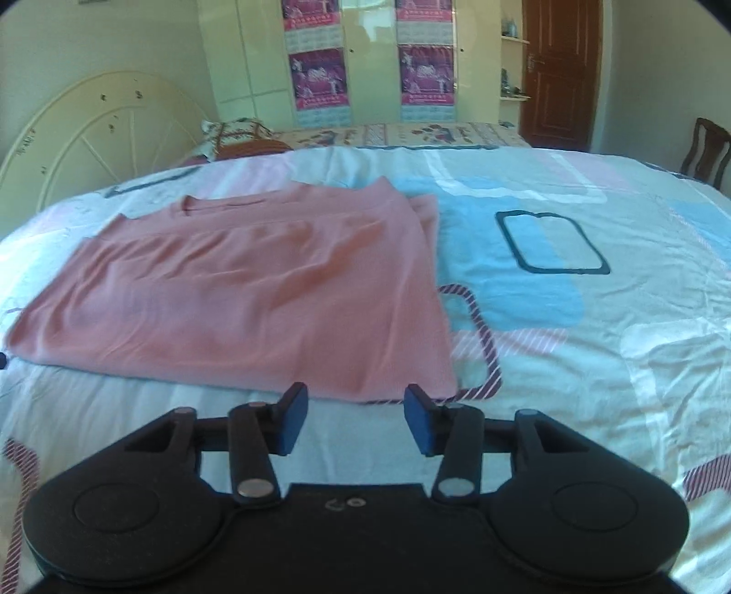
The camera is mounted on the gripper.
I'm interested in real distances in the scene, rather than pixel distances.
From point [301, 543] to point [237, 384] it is 19 centimetres.
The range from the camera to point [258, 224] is 36 centimetres.
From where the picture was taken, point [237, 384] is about 22 centimetres away.
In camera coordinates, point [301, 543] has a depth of 4 centimetres.
